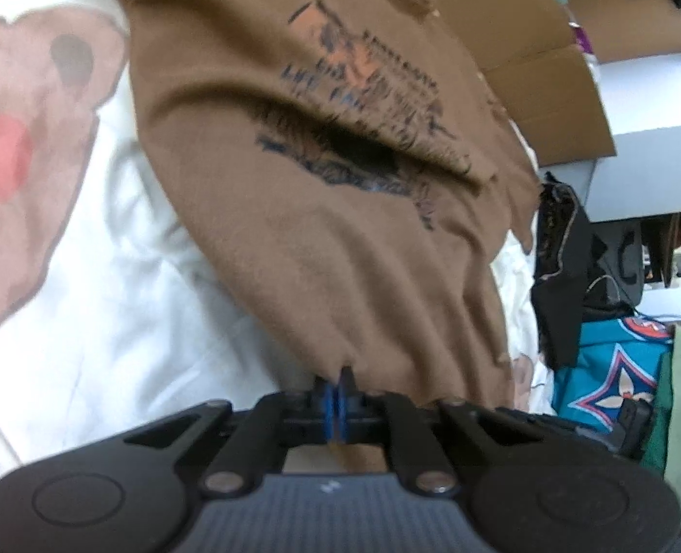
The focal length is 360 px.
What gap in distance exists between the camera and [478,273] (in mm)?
314

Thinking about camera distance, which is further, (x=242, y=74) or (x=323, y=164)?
(x=323, y=164)

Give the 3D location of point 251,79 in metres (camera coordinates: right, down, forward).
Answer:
(-0.043, -0.098, 0.154)

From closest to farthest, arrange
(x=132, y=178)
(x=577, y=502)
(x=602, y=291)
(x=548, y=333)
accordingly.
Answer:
(x=577, y=502) → (x=132, y=178) → (x=548, y=333) → (x=602, y=291)

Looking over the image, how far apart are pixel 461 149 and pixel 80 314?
31.7 cm

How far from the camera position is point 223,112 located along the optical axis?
15.3 cm

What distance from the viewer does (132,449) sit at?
0.061 meters

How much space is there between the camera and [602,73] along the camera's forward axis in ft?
1.990

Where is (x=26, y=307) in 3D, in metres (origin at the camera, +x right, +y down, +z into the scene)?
(-0.122, 0.012, 0.099)

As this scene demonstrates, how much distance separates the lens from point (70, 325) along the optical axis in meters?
0.113

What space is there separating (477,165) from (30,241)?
362mm

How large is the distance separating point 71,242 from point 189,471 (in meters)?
0.106

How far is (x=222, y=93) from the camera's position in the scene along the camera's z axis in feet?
0.496

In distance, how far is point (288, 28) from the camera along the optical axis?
0.565 ft

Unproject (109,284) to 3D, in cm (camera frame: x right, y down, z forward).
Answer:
(-9.5, 0.3, 12.6)

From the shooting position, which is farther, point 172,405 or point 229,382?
point 229,382

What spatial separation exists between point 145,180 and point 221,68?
0.065 m

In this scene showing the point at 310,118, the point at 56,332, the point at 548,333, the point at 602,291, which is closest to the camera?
the point at 56,332

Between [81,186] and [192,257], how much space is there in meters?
0.061

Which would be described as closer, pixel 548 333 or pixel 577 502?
pixel 577 502

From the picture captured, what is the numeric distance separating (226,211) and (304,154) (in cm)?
6.8

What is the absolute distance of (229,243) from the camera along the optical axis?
5.63 inches

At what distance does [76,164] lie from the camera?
4.44 inches
